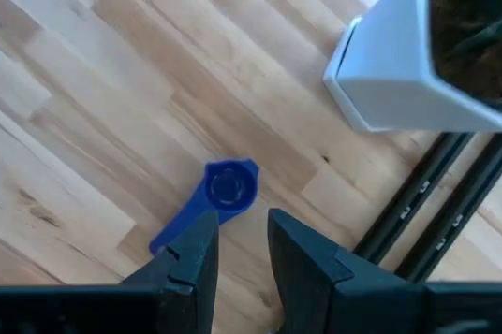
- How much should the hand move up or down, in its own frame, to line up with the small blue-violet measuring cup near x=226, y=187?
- 6.8 centimeters down
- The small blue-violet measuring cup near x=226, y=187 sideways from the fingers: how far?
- 0.2 centimeters left
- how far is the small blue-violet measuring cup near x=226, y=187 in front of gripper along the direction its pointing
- About 18.1 centimeters
